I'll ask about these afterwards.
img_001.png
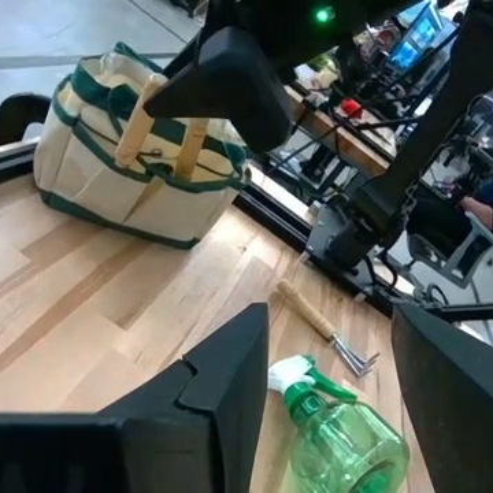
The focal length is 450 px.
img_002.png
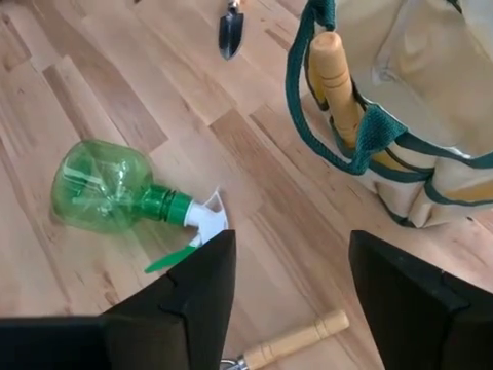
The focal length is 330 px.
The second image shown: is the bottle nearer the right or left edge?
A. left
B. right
A
